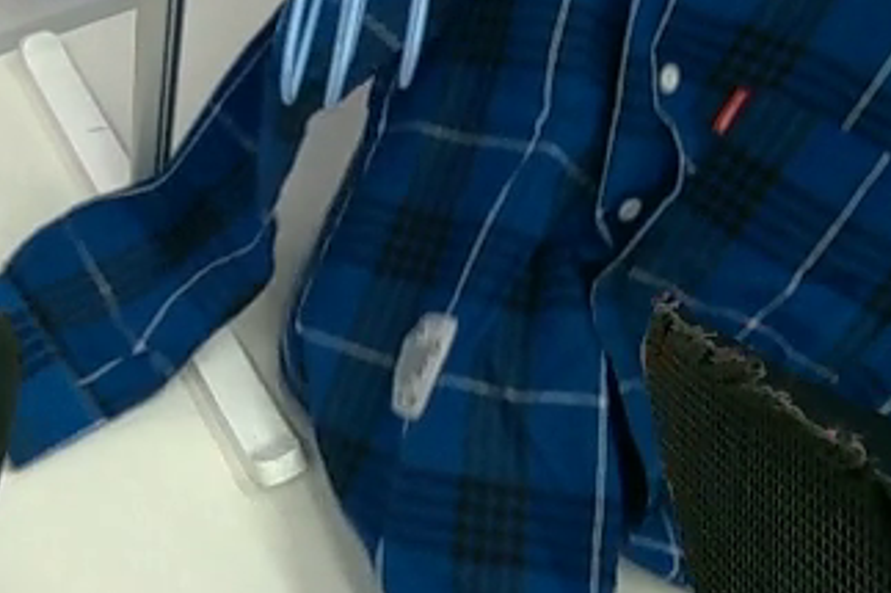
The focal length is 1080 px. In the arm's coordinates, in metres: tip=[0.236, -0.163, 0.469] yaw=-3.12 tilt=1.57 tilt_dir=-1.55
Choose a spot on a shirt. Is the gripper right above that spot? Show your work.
Shirt: pixel (804, 42)
Where the gripper would land: below the picture
Offset right in the picture ~ 0.253 m
Offset up in the picture ~ 0.307 m
Picture right, in the arm's axes = (cos(yaw), sin(yaw)) = (cos(-3.12), sin(-3.12)) = (-1.000, -0.022)
Picture up, in the arm's axes = (-sin(yaw), cos(yaw)) = (0.022, -1.000)
Move = offset right * picture right + offset up * picture up = 0.253 * (-1.000, -0.022) + 0.307 * (0.022, -1.000) = (-0.246, -0.313) m
New position = tip + move = (0.236, -0.163) + (-0.246, -0.313) = (-0.010, -0.476) m
Length of the move = sqrt((-0.246)**2 + (-0.313)**2) = 0.398 m
Lined up (within 0.02 m)? 0.398 >= 0.02, so no
